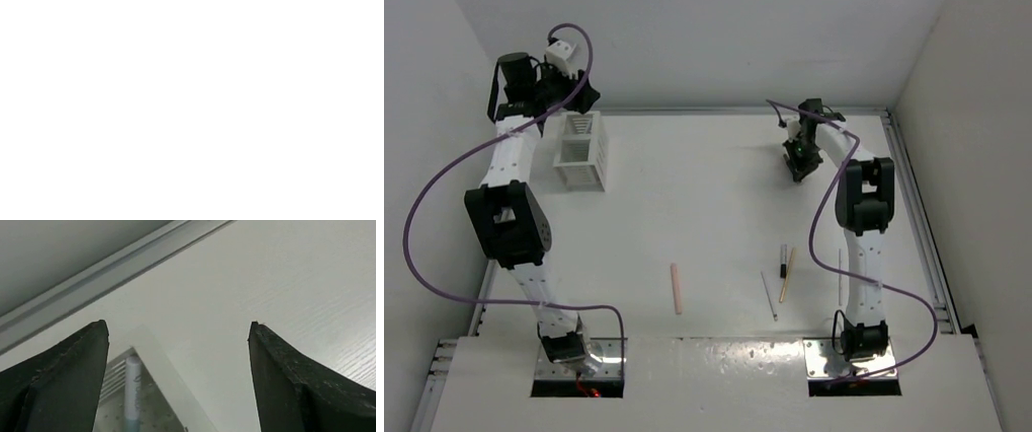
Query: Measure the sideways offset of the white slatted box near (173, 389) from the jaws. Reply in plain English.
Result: To be in line with the white slatted box near (173, 389), the fingertips should slide 8mm left.
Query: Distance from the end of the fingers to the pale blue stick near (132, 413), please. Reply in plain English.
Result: Straight-line range from the fingertips to the pale blue stick near (132, 413): 186mm.
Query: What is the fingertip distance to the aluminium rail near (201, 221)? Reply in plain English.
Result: The distance separating the aluminium rail near (201, 221) from the fingertips is 357mm.
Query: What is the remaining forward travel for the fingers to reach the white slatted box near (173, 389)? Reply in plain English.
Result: Only counting the approach direction, the white slatted box near (173, 389) is forward of the fingertip plane by 35mm.
